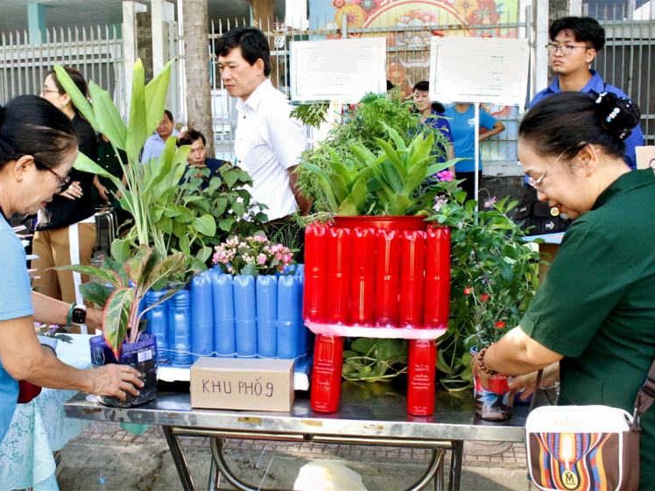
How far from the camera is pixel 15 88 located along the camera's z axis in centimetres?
882

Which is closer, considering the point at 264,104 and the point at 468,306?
the point at 468,306

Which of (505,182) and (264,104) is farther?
(505,182)

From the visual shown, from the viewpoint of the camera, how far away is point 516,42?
4.21 metres

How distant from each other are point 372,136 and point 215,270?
2.37 ft

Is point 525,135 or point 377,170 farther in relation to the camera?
point 377,170

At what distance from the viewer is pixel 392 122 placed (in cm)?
224

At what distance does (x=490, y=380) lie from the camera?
1.73 metres

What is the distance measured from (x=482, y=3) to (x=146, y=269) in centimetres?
734

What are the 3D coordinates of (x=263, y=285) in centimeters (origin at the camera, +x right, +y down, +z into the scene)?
(-20, 13, 200)

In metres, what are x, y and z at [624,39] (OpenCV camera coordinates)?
(3.43, -2.38, 7.49)

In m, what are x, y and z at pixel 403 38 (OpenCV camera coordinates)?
(0.90, -2.47, 7.67)

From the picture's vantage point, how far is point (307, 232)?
1.85m

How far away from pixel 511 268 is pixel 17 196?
1.38 metres

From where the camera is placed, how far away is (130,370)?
6.09 feet

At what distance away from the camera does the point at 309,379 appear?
6.62 feet

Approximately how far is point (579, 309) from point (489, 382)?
43 centimetres

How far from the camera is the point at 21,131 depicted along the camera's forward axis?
1598 millimetres

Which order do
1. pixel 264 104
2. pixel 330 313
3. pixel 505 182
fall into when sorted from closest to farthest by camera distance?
pixel 330 313, pixel 264 104, pixel 505 182

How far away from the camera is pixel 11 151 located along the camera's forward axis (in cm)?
159

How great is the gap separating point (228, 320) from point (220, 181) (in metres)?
0.59

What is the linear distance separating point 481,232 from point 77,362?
1582 millimetres

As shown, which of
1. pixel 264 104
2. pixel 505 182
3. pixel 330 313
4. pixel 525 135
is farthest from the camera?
pixel 505 182
